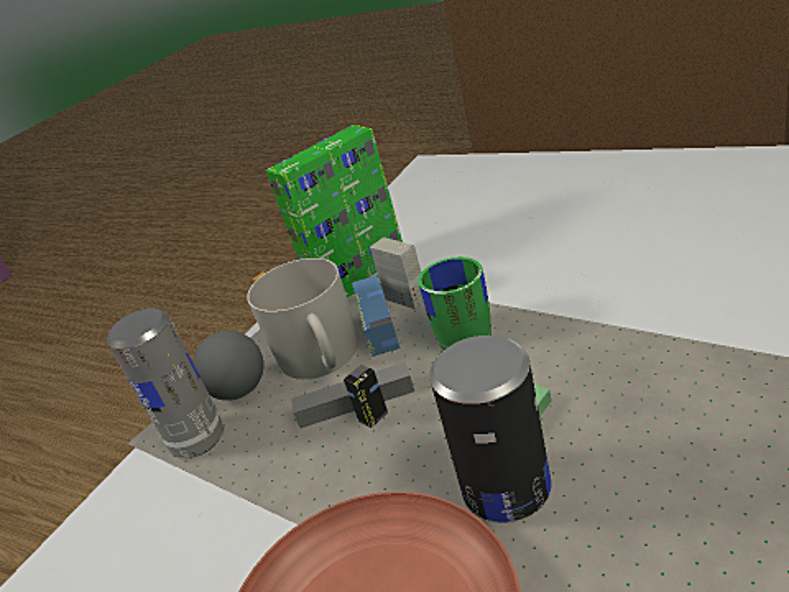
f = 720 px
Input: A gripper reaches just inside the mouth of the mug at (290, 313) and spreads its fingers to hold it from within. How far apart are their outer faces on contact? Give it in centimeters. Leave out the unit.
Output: 9
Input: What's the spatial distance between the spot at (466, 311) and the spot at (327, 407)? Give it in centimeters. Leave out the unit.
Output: 15
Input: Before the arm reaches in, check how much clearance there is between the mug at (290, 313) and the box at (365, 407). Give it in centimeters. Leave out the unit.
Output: 5
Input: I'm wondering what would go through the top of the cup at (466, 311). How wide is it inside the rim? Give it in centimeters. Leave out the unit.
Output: 5
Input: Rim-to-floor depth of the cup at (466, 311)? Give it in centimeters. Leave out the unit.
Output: 7
